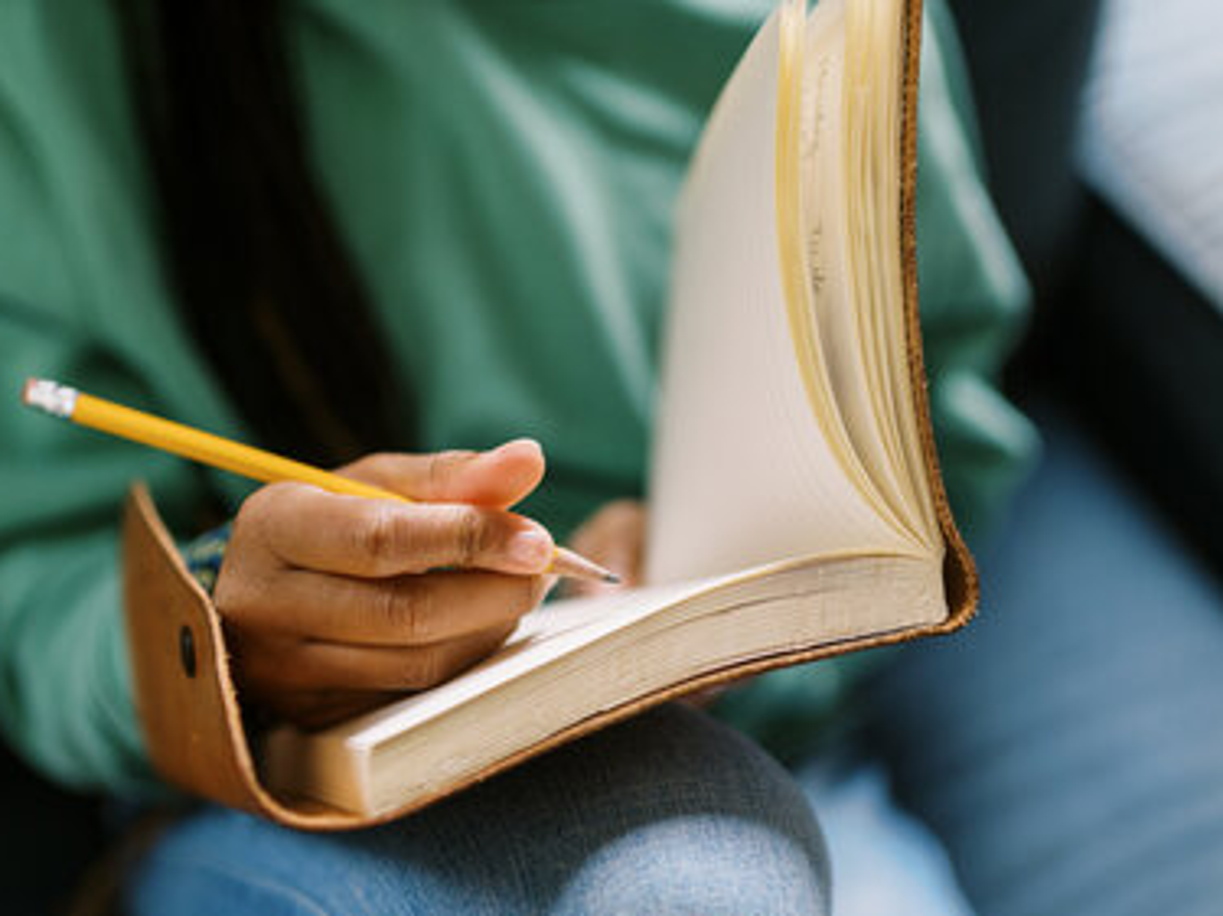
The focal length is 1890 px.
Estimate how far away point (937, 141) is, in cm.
75.9
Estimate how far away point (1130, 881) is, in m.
0.76
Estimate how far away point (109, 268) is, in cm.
73.3
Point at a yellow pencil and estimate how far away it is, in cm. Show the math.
Location: (229, 458)
Endpoints: (21, 392), (614, 575)
Size in pixels = sqrt((614 - 21)^2 + (575 - 392)^2) = 621 px
Actual size: about 17.5 cm
Depth = focal length * actual size / size in pixels = 1890 * 17.5 / 621 = 53.3 cm
